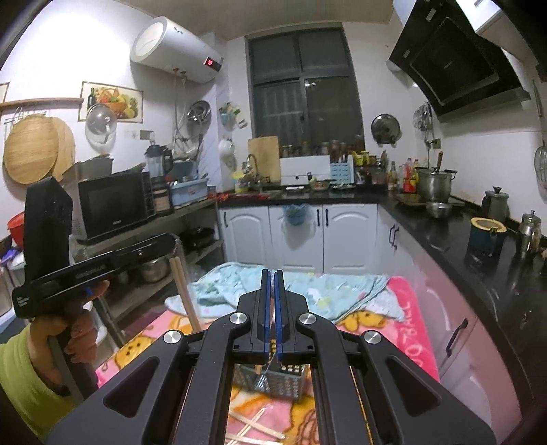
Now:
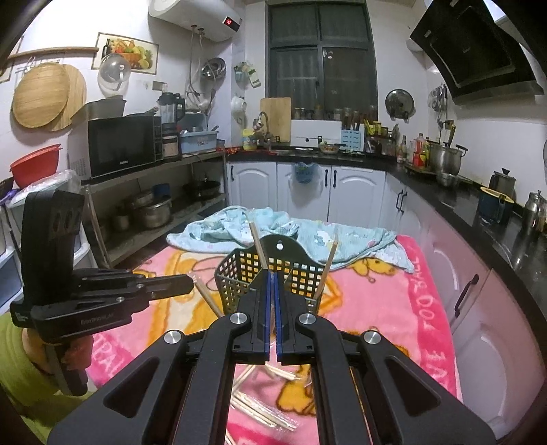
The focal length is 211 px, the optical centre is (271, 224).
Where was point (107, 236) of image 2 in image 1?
[109, 291]
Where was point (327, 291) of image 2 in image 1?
hidden
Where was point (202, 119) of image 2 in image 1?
[191, 167]
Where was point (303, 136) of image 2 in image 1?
[292, 174]
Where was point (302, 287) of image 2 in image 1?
hidden
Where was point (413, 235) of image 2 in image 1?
[407, 272]
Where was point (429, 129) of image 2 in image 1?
[417, 151]
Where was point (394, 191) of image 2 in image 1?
[386, 224]
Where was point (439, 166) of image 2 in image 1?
[429, 194]
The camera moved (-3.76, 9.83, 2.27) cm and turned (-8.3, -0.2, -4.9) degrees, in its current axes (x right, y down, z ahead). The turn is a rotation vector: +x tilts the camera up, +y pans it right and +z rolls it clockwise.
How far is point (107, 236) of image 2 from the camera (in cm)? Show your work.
Match in image 1: (109, 291)
Lens distortion: too large to triangulate
Depth by eye ≈ 91.4 cm
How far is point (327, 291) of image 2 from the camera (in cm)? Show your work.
Match in image 1: hidden, so can't triangulate
Depth by eye ≈ 44.1 cm
